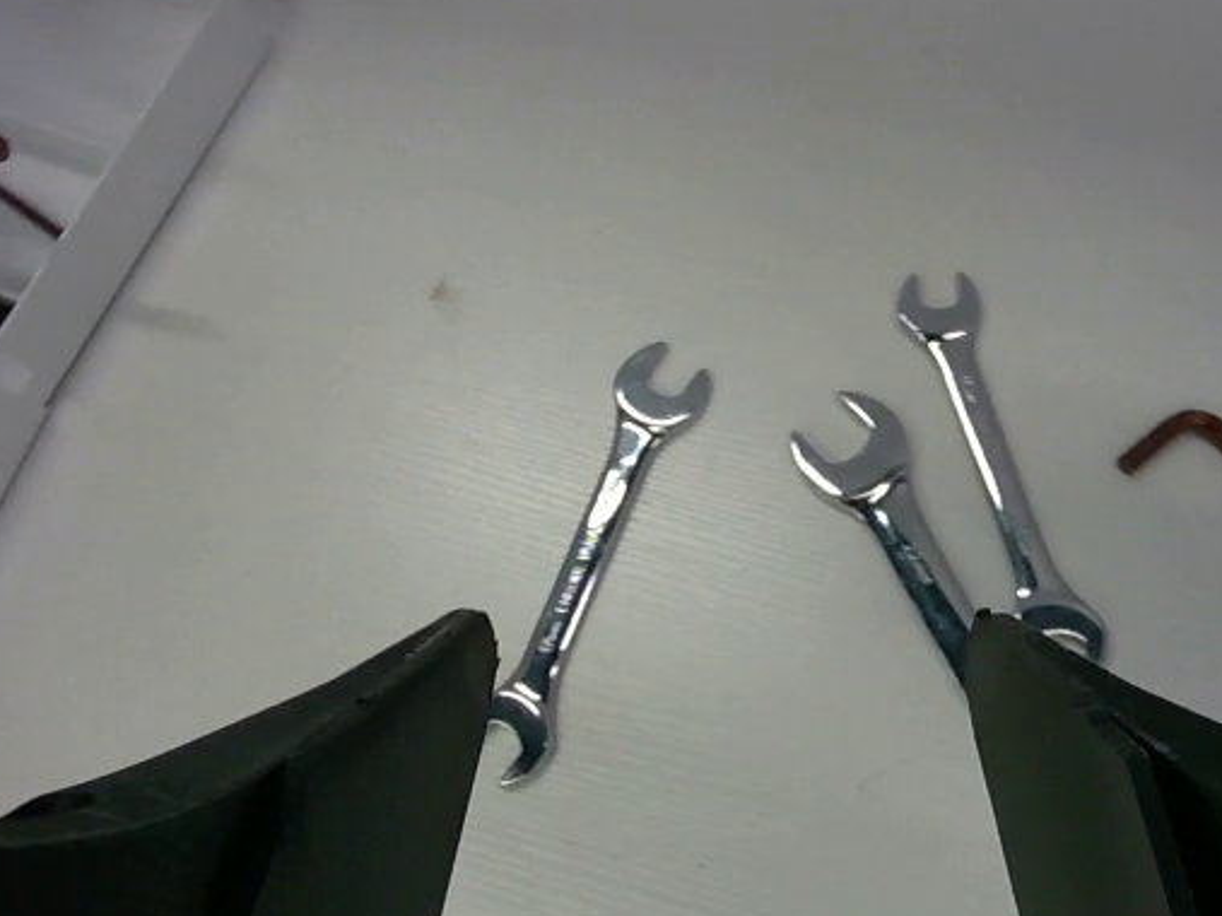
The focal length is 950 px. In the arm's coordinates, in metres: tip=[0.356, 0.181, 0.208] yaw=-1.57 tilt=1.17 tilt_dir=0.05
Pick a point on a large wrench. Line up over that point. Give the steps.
Large wrench: at (868, 485)
Going straight down, the gripper lands at: (805, 732)
Error right in the picture ≈ 0.027 m
Error up in the picture ≈ 0.091 m
Picture right, in the arm's axes = (cos(yaw), sin(yaw)) = (cos(-1.57), sin(-1.57)) = (0.001, -1.000)
Picture up, in the arm's axes = (-sin(yaw), cos(yaw)) = (1.000, 0.001)
Move = error right * picture right + error up * picture up = 0.027 * (0.001, -1.000) + 0.091 * (1.000, 0.001) = (0.091, -0.027) m
Target = tip + move = (0.356, 0.181) + (0.091, -0.027) = (0.447, 0.154) m
Distance to move = sqrt(0.091^2 + (-0.027)^2) = 0.095 m
Already lined up (within 0.02 m)? 0.095 >= 0.02, so no
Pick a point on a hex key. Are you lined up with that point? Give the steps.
Hex key: at (1206, 425)
Going straight down, the gripper lands at: (805, 732)
Error right in the picture ≈ 0.153 m
Error up in the picture ≈ 0.108 m
Picture right, in the arm's axes = (cos(yaw), sin(yaw)) = (cos(-1.57), sin(-1.57)) = (0.001, -1.000)
Picture up, in the arm's axes = (-sin(yaw), cos(yaw)) = (1.000, 0.001)
Move = error right * picture right + error up * picture up = 0.153 * (0.001, -1.000) + 0.108 * (1.000, 0.001) = (0.108, -0.153) m
Target = tip + move = (0.356, 0.181) + (0.108, -0.153) = (0.464, 0.028) m
Distance to move = sqrt(0.108^2 + (-0.153)^2) = 0.187 m
Lined up (within 0.02 m)? 0.187 >= 0.02, so no
